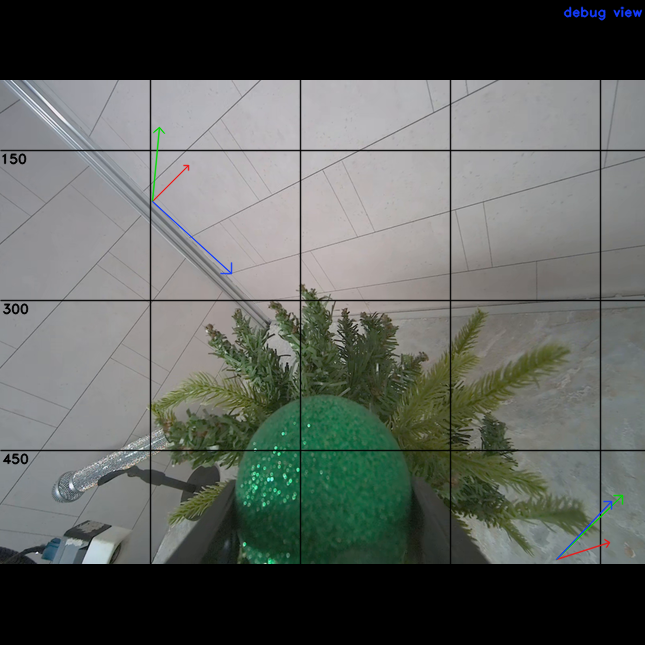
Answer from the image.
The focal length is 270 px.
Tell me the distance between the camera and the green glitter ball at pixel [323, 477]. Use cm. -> 6.9 cm.
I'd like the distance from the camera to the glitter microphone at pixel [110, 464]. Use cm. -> 49.1 cm.
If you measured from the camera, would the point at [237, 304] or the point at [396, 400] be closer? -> The point at [396, 400].
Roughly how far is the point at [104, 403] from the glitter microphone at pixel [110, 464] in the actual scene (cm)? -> 18.2 cm.
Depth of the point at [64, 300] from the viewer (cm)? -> 57.4 cm.
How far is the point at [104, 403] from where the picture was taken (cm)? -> 61.7 cm.
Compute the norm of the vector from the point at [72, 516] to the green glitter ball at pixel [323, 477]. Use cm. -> 82.2 cm.
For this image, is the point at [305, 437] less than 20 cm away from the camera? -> Yep.
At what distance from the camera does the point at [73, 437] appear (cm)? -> 57.4 cm.
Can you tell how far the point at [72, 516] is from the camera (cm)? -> 56.8 cm.
